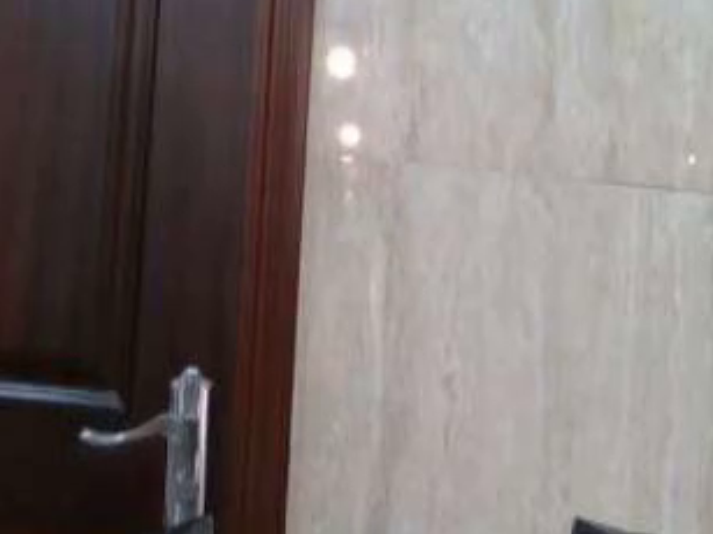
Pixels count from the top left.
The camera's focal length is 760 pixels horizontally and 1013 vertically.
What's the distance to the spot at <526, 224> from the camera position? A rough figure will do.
Roughly 75 cm from the viewpoint.
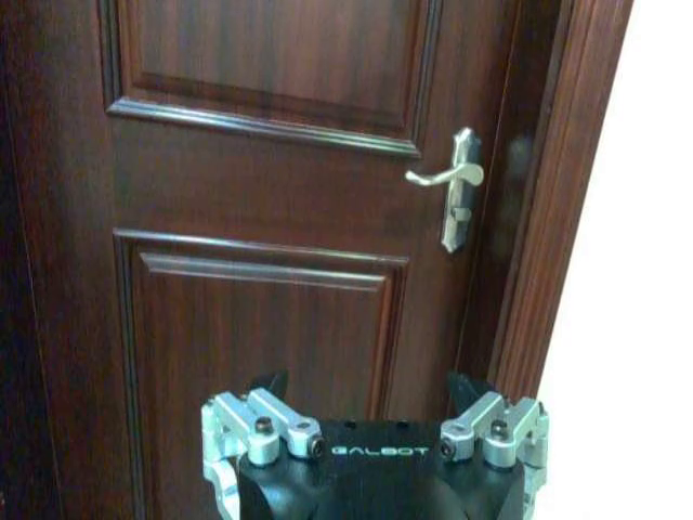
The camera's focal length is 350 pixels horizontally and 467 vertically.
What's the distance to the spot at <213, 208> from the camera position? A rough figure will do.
Roughly 52 cm from the viewpoint.
